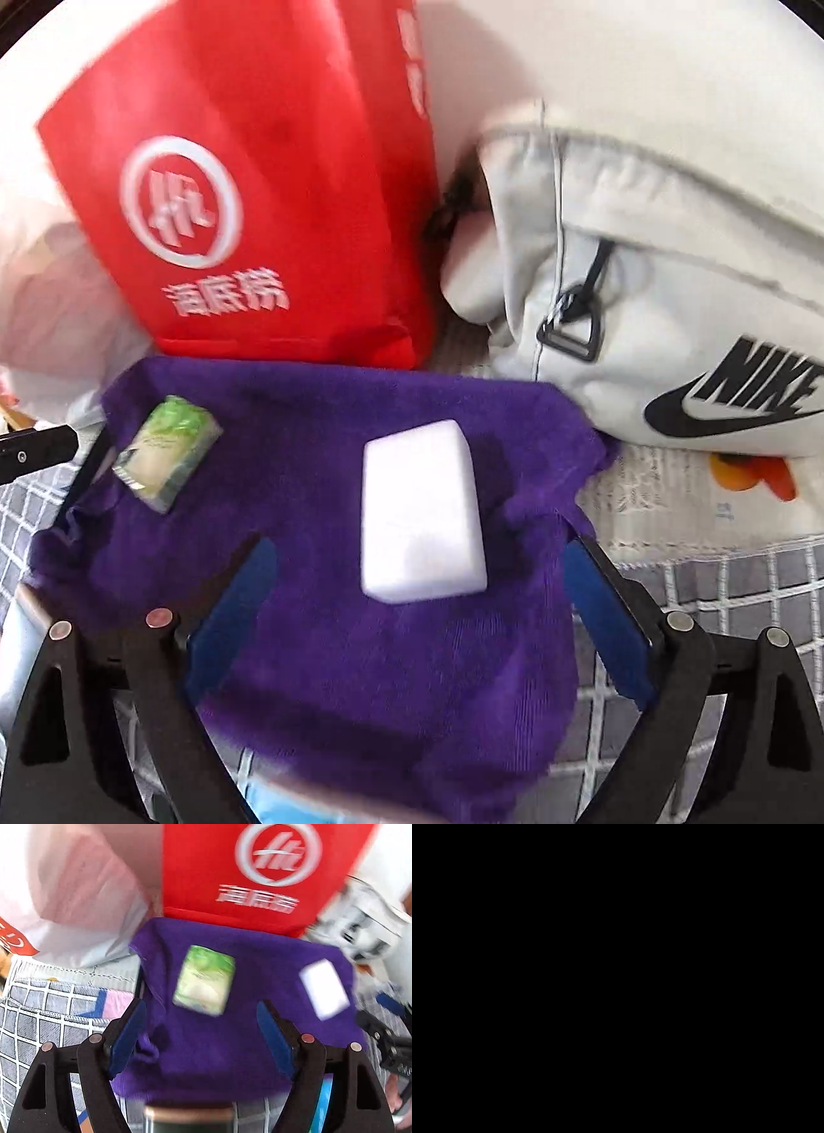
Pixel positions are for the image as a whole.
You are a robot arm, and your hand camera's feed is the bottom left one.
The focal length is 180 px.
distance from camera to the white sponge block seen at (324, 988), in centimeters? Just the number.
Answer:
22.2
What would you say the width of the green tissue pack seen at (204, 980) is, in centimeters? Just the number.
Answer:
6.2
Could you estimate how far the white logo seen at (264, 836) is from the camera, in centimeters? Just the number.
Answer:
13.4
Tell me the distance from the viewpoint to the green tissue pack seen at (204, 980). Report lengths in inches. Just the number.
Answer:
8.1
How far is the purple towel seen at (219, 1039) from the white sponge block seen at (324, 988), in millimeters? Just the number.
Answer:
167
